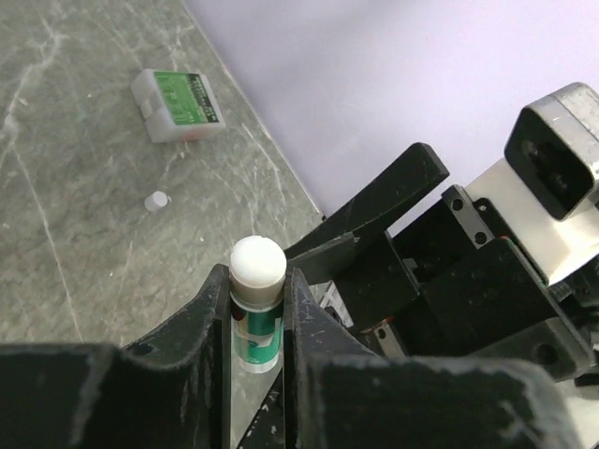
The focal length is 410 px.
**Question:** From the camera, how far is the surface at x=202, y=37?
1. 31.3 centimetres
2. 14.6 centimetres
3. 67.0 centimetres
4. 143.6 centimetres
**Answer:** 3

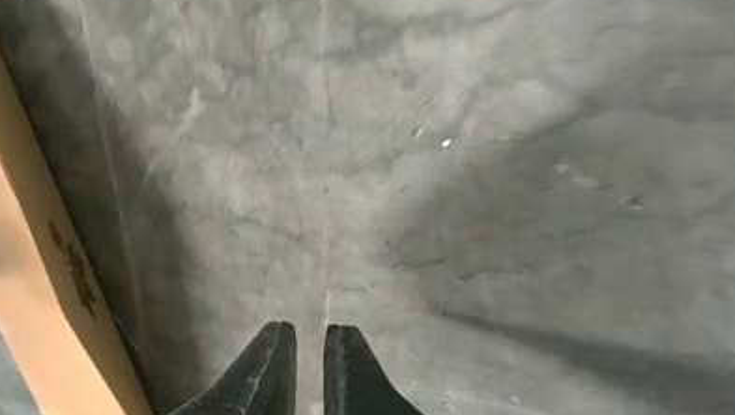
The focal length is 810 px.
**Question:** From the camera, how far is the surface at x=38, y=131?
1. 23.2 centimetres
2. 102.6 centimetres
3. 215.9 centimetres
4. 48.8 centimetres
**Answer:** 1

